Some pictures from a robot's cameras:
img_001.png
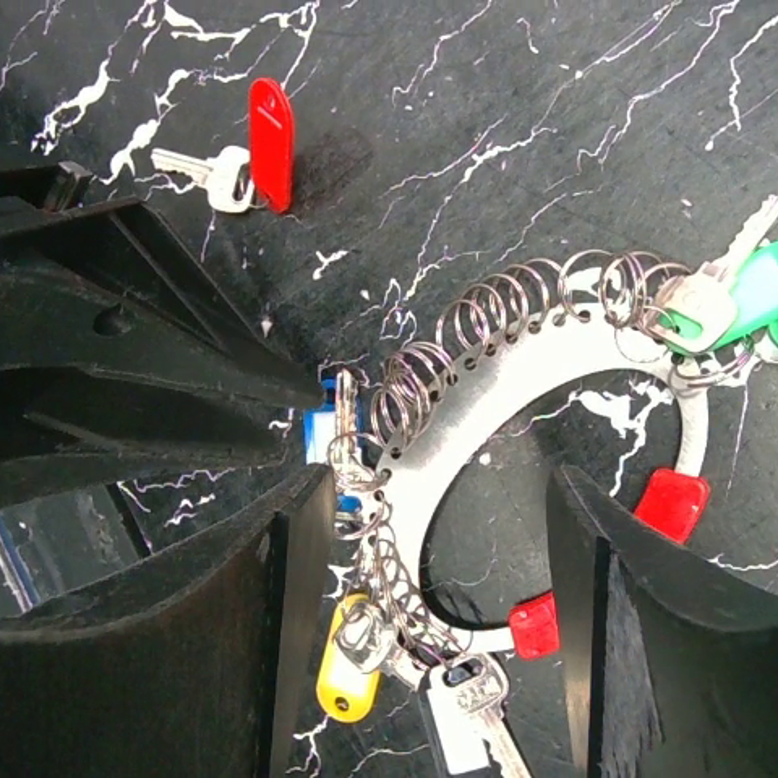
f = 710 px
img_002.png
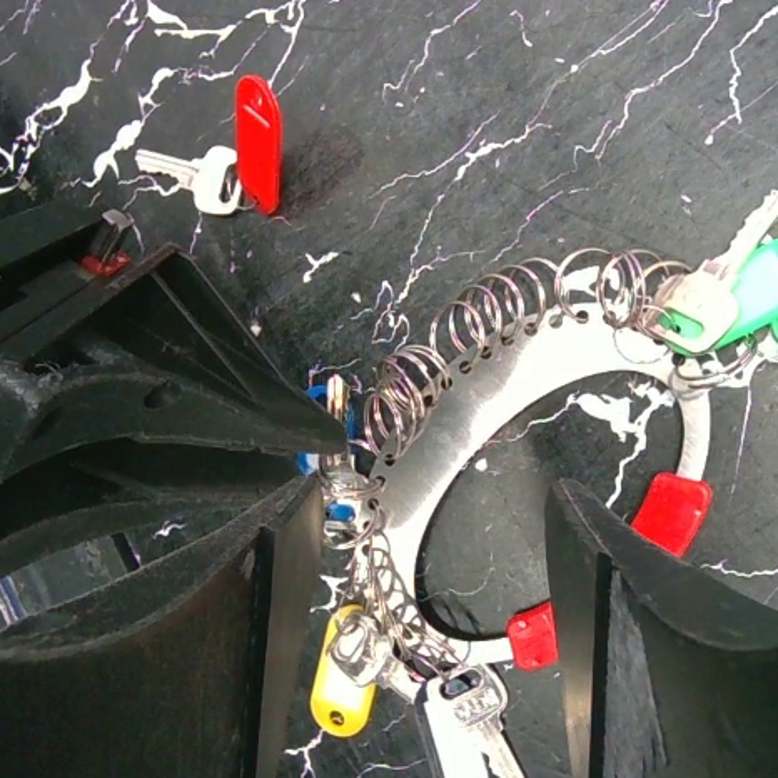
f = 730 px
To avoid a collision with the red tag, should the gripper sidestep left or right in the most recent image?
right
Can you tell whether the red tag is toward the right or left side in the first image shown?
left
